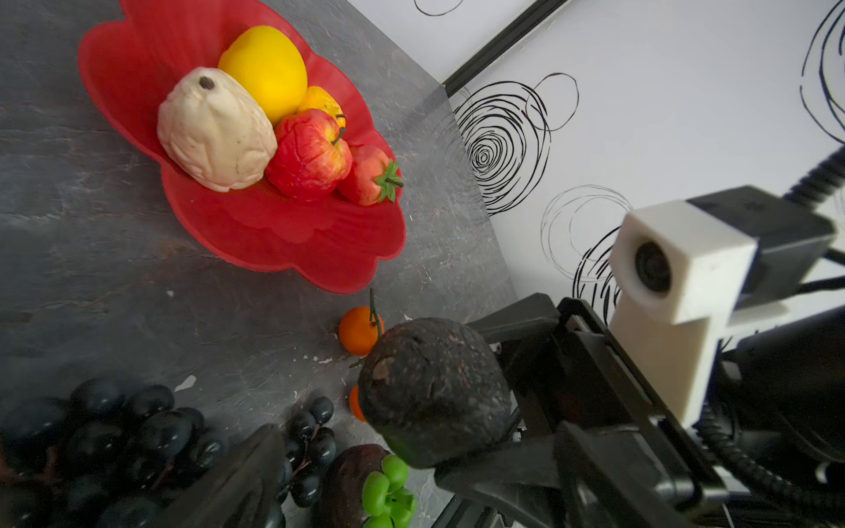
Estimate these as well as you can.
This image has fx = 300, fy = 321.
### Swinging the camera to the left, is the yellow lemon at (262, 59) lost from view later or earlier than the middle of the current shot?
Later.

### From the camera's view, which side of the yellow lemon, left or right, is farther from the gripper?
Left.

